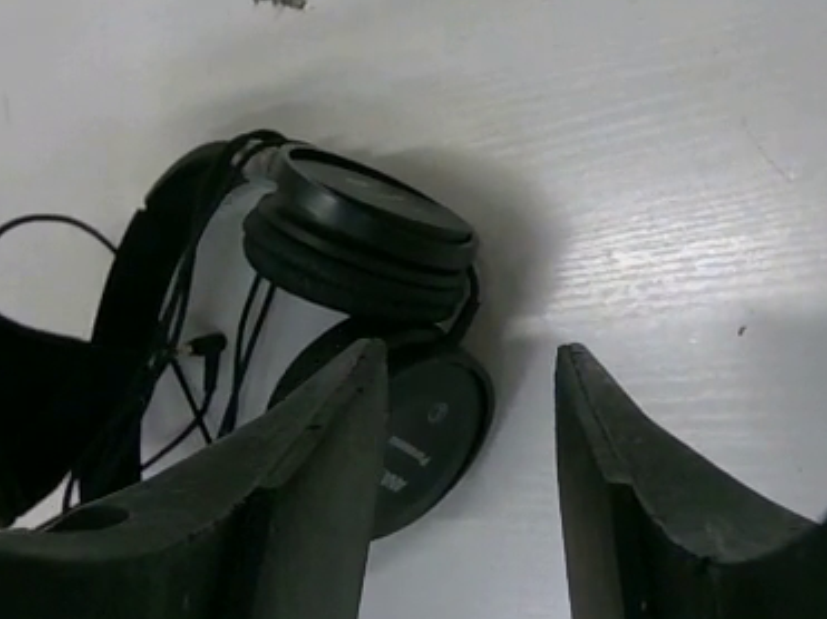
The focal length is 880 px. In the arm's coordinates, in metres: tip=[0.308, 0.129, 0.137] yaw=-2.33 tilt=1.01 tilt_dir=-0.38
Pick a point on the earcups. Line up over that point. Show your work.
Earcups: at (360, 237)
Where the gripper would land: (696, 331)
Error right in the image ≈ -0.069 m
Error up in the image ≈ 0.025 m
Image right, in the arm's axes = (cos(yaw), sin(yaw)) = (cos(-2.33), sin(-2.33)) = (-0.688, -0.725)
Image up, in the arm's axes = (-sin(yaw), cos(yaw)) = (0.725, -0.688)
Move = error right × image right + error up × image up = -0.069 × (-0.688, -0.725) + 0.025 × (0.725, -0.688) = (0.066, 0.033) m
Goal = tip + move = (0.308, 0.129) + (0.066, 0.033) = (0.374, 0.162) m
Length of the move = √(0.066² + 0.033²) = 0.074 m
Lined up to begin with (within 0.02 m)? 0.074 ≥ 0.02, so no
